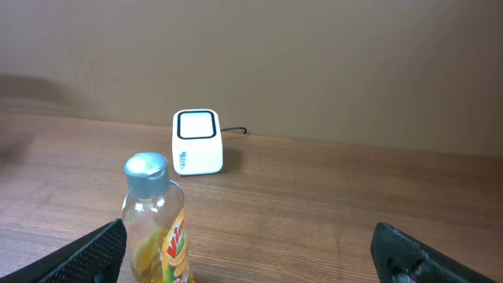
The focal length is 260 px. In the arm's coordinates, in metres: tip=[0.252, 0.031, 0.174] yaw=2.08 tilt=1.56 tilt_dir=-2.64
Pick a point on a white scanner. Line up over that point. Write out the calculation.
White scanner: at (198, 149)
Going straight down, the gripper lands: below the picture
Error right in the picture: about -0.086 m
Error up in the picture: about 0.332 m
Picture right, in the arm's axes = (cos(yaw), sin(yaw)) = (cos(2.08), sin(2.08)) = (-0.487, 0.873)
Picture up, in the arm's axes = (-sin(yaw), cos(yaw)) = (-0.873, -0.487)
Move = error right * picture right + error up * picture up = -0.086 * (-0.487, 0.873) + 0.332 * (-0.873, -0.487) = (-0.248, -0.237) m
Goal = tip + move = (0.252, 0.031) + (-0.248, -0.237) = (0.004, -0.206) m
Length of the move = sqrt((-0.248)^2 + (-0.237)^2) = 0.343 m
Lined up before the move (within 0.02 m)? 0.343 >= 0.02, so no
